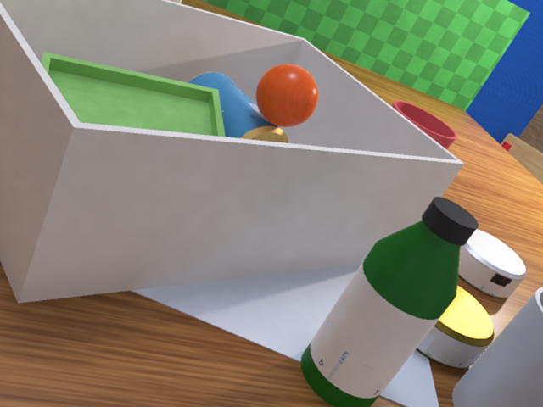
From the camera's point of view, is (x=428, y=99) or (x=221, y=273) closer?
(x=221, y=273)

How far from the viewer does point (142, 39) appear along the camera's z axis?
0.57 m

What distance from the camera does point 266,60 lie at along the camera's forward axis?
0.68 meters

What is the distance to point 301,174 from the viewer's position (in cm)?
41.3

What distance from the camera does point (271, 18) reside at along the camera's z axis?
1.22 meters

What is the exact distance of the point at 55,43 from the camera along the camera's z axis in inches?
20.61

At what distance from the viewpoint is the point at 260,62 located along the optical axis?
67.3 cm

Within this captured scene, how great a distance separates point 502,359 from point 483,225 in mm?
421

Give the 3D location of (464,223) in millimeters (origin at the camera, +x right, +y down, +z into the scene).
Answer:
(110, 11, 333)

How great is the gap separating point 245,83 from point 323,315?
32.5cm

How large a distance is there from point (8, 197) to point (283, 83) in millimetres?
248

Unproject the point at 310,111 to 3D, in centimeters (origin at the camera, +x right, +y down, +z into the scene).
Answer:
(3.5, -8.2, 52.0)

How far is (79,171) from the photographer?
30.4 centimetres

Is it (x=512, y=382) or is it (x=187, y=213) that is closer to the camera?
(x=187, y=213)

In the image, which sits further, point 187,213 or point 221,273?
point 221,273

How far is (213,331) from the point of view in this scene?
39.2cm

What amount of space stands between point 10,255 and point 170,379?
0.12 meters
